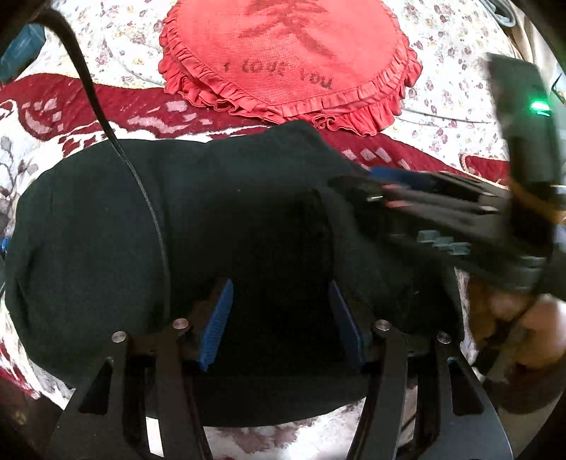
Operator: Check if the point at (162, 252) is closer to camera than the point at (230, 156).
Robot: yes
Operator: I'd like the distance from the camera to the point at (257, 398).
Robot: 8.9 cm
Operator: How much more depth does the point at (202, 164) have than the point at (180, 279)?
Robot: 3.5 cm
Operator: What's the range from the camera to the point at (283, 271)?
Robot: 12.6 cm
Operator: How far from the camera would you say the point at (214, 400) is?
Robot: 8.4 cm
